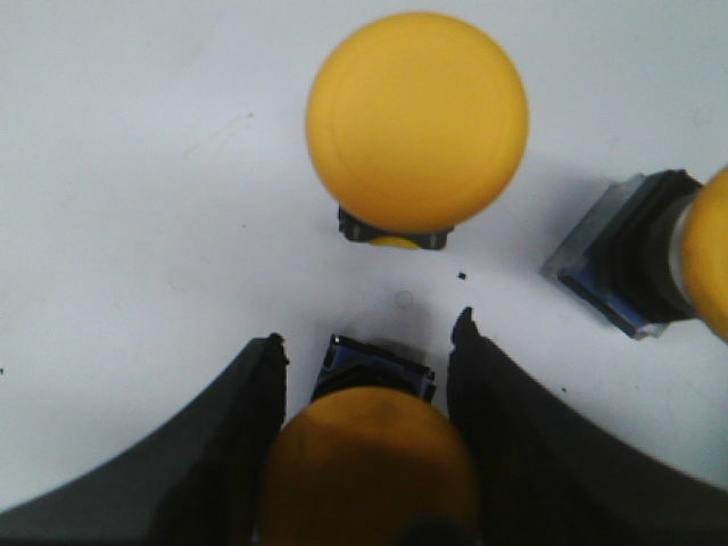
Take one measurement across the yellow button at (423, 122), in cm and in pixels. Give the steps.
True size ~ 3.8 cm
Edges: (307, 122), (527, 122)
Size in pixels = 527 - 307 = 220 px
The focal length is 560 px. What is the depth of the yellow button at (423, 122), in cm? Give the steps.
Distance from the camera = focal length * true size / size in pixels = 560 * 3.8 / 220 = 9.7 cm
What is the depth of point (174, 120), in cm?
17.1
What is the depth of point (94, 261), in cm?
16.9
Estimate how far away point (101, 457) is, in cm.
16.8
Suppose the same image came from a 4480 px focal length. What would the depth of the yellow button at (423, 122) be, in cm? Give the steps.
Distance from the camera = focal length * true size / size in pixels = 4480 * 3.8 / 220 = 77.4 cm
